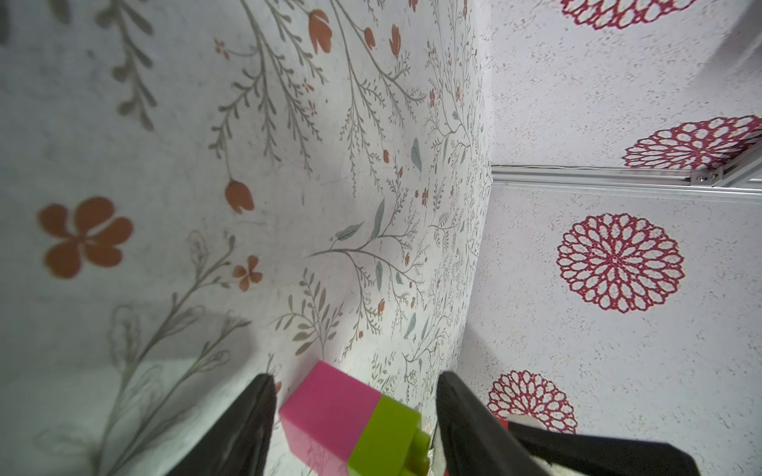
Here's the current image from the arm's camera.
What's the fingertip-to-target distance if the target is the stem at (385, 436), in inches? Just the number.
1.0
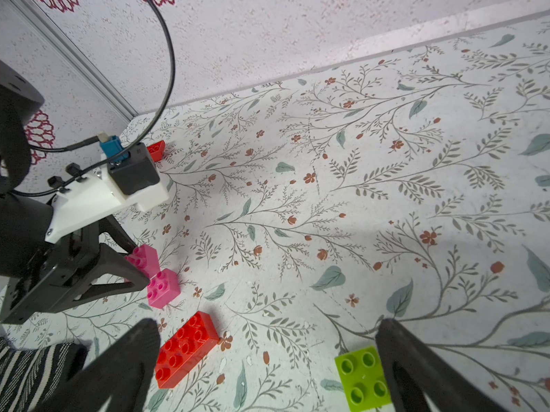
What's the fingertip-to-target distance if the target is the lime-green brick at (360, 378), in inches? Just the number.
4.5
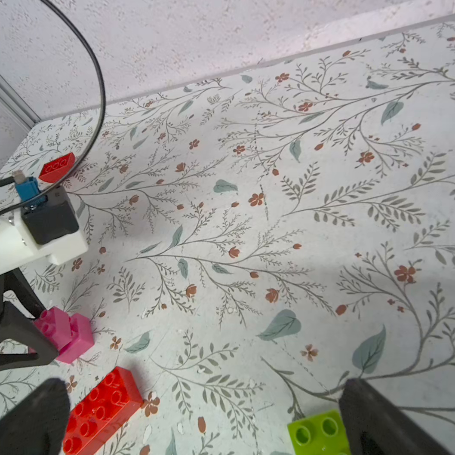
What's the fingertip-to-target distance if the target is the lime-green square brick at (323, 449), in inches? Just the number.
4.5
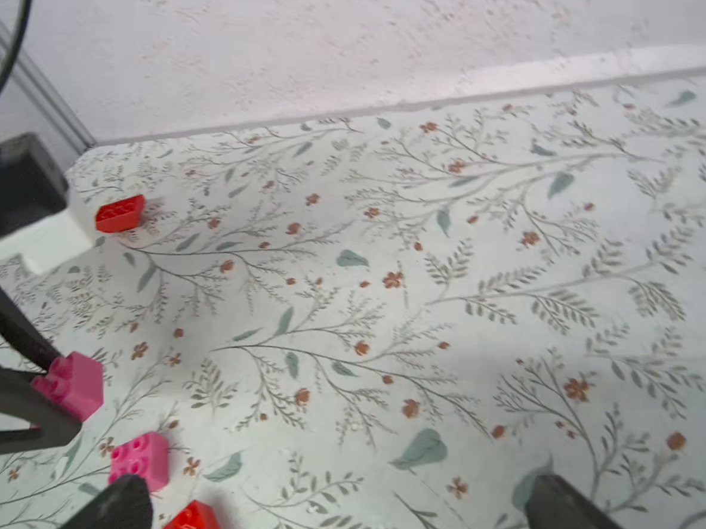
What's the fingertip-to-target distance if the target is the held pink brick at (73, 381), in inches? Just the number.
7.5
